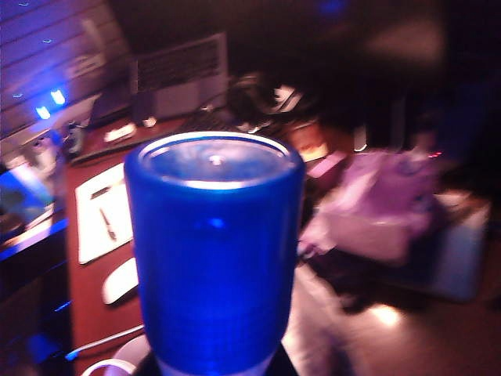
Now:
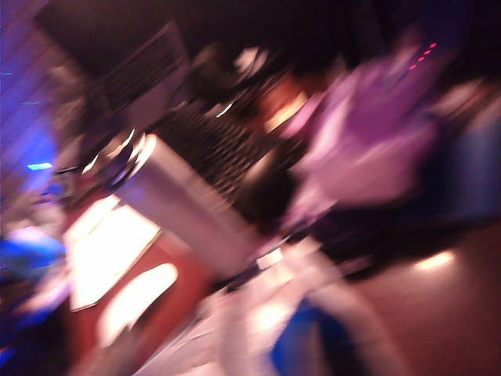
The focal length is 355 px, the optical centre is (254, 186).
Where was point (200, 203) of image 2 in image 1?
hidden
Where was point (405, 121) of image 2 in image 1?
[412, 204]
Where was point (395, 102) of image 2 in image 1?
[409, 187]
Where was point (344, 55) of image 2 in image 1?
[370, 125]
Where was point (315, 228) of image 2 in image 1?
[311, 261]
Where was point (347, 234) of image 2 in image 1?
[339, 275]
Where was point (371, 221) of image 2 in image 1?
[361, 271]
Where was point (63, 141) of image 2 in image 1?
[76, 96]
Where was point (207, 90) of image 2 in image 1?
[241, 108]
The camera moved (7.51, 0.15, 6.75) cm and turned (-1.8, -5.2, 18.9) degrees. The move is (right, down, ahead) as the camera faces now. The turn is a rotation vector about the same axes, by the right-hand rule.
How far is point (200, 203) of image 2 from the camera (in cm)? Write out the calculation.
In image 1: hidden, so can't triangulate
Depth by eye ≈ 37.0 cm
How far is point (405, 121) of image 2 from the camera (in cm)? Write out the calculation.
In image 1: (412, 204)
Lens distortion: small
Without the rotation = (412, 204) rotated by (1.8, 5.2, -18.9) degrees = (447, 134)
Shift in x = 447 − 405 = 42 px
Pixels from centre = 447 − 254 = 193 px
Depth = (focal length × move right − pixels from centre × move ahead) ÷ shift = (355 × 7.51 − 193 × 6.75) ÷ 42 = (2666.05 − 1302.75) ÷ 42 = 1363.3 ÷ 42 = 32.5 cm
